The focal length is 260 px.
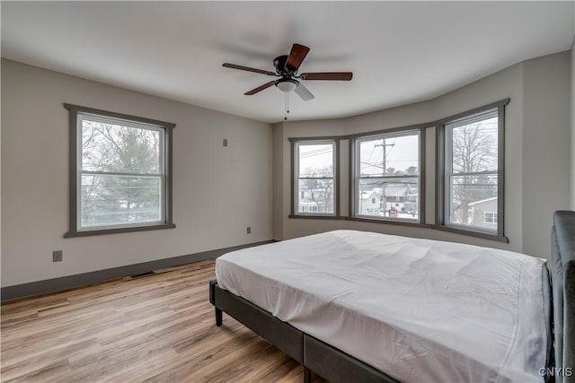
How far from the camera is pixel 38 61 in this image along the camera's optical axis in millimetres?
2859

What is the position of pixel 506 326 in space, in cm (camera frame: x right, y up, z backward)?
(92, -57, -111)

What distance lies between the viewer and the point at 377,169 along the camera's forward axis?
4.73m

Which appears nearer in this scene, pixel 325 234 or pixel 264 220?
pixel 325 234

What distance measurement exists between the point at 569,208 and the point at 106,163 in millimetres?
5259

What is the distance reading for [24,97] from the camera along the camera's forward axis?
292 cm

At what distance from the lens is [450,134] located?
383 cm

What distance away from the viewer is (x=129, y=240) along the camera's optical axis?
145 inches

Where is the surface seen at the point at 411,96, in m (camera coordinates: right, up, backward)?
(1.82, 1.40, -3.90)

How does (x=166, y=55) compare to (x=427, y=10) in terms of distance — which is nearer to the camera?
(x=427, y=10)

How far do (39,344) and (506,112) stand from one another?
501 centimetres

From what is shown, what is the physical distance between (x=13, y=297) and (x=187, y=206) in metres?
2.15

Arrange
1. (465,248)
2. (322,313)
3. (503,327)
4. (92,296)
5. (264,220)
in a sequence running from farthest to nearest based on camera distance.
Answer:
(264,220), (92,296), (465,248), (322,313), (503,327)

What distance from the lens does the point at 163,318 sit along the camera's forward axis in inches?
98.7

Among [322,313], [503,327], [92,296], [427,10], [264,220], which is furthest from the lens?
[264,220]

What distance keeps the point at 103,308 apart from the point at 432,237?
4.29 metres

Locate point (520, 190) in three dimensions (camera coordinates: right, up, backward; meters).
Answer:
(2.51, 0.01, -2.85)

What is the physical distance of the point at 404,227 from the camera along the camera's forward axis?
4289 millimetres

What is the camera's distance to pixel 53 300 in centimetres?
289

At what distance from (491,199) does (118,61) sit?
461 centimetres

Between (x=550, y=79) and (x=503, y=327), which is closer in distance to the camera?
(x=503, y=327)

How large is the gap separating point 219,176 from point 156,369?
3.28 m

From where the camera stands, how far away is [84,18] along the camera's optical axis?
2.12m
